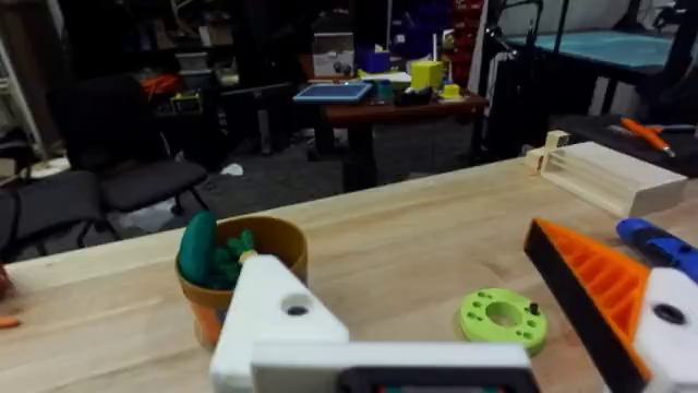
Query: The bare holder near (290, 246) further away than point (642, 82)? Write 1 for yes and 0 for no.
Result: 0
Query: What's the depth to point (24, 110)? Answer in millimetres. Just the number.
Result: 2843
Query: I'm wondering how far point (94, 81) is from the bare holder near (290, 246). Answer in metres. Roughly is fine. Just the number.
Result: 1.93
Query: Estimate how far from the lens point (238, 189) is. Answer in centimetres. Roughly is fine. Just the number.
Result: 279
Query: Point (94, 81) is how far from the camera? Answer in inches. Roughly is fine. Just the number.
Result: 75
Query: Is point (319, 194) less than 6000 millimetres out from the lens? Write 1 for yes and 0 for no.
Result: 1
